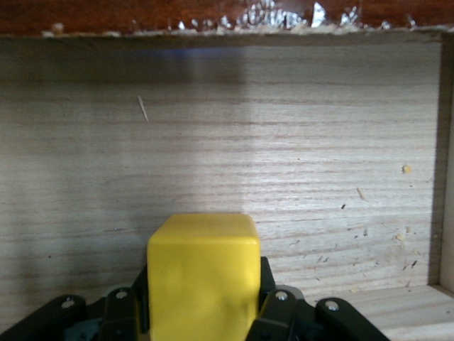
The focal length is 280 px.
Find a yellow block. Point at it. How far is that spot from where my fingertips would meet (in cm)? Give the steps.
Where the fingertips would meet: at (210, 271), depth ≈ 16.4 cm
Yellow block: at (203, 256), depth ≈ 12.0 cm
Ahead = object depth − fingertip depth = 12.0 − 16.4 = -4.4 cm
Right of the fingertips ≈ 0.0 cm
Down from the fingertips ≈ -2.3 cm
Total distance = √(ahead² + right² + down²) = √((-4.4)² + 0.0² + (-2.3)²) = 5.0 cm
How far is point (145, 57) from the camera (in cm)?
16.1
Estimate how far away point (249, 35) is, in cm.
8.6
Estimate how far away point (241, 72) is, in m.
0.167
